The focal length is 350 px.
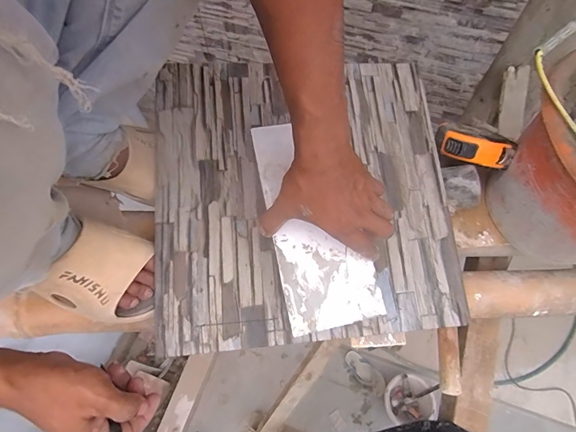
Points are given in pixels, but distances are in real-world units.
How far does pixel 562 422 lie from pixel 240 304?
2.244 metres

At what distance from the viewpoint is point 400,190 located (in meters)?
0.493

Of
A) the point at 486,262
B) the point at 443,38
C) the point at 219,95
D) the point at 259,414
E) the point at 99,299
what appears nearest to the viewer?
the point at 99,299

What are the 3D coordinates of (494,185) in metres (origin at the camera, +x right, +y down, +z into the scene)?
(0.315, -0.046, 0.526)

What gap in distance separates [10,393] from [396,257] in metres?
0.423

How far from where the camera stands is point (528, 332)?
1.962 m

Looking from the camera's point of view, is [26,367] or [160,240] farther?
[160,240]

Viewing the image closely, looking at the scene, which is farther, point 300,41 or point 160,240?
point 160,240

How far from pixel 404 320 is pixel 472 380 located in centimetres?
20.4

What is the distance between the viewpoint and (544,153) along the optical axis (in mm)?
423

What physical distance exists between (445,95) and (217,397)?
71.96 inches

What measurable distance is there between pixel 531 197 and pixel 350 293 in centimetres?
28.2

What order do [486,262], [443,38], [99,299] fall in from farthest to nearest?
[443,38]
[486,262]
[99,299]

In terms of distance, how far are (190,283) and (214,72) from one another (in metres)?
0.304

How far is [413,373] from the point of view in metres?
1.823

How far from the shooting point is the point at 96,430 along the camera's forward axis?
0.312 meters

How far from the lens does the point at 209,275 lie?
43.1 cm

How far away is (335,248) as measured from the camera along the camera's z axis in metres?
0.406

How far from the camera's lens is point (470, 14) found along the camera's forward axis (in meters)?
0.779

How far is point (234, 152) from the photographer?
1.575 feet

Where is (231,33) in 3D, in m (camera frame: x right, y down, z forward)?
(-0.166, -0.538, 1.039)

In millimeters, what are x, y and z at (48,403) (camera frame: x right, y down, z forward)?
(-201, 158, 292)
